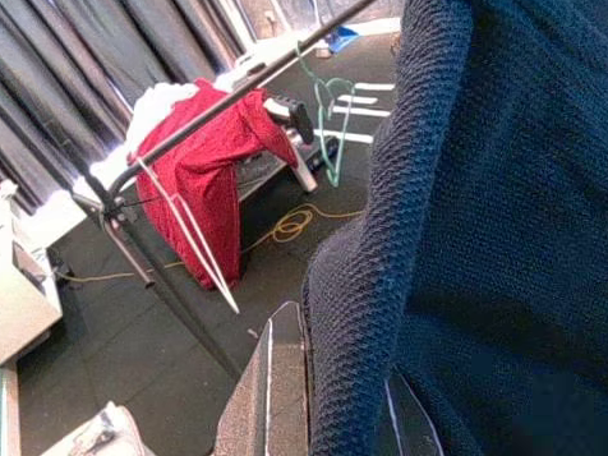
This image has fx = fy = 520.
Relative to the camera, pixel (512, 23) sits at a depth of 7.2 cm.
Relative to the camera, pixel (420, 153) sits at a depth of 6.4 cm.
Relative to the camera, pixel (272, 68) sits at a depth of 92.2 cm.
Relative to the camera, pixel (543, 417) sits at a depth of 10.1 cm.
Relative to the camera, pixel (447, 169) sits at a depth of 8.2 cm.
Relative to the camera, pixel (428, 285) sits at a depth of 9.0 cm.
